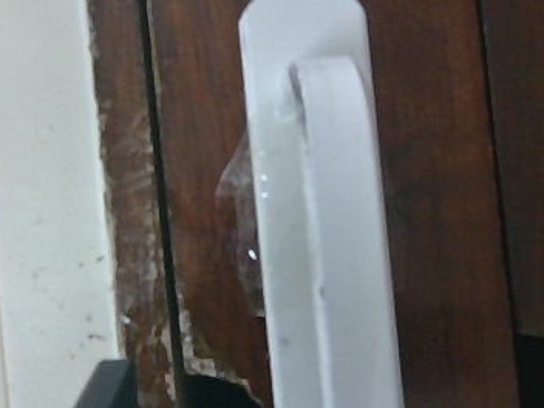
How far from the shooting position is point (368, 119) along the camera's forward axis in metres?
0.136

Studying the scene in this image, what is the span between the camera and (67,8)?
0.174 meters

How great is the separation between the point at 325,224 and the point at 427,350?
56 millimetres

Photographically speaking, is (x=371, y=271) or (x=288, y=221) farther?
(x=288, y=221)

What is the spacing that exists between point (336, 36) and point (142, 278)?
7.1cm

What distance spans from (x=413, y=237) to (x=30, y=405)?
100 millimetres

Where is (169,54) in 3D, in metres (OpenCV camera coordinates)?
(-0.024, -0.035, 0.169)

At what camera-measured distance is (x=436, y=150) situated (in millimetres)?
173

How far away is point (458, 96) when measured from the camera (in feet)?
0.567

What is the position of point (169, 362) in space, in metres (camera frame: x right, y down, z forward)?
(-0.024, 0.037, 0.169)

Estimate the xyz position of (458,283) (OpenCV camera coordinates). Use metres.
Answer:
(0.045, 0.019, 0.173)

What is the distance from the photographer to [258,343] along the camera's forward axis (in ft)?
0.555

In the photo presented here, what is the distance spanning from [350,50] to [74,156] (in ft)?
0.229

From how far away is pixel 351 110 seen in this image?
13.6 centimetres

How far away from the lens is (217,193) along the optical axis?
0.558ft

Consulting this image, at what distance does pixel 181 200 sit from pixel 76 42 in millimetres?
46

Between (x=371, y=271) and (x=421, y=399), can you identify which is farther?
(x=421, y=399)

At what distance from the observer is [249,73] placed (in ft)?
0.541

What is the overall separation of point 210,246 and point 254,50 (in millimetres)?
47

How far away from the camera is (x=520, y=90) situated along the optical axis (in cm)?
17.3

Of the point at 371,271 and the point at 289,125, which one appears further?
the point at 289,125
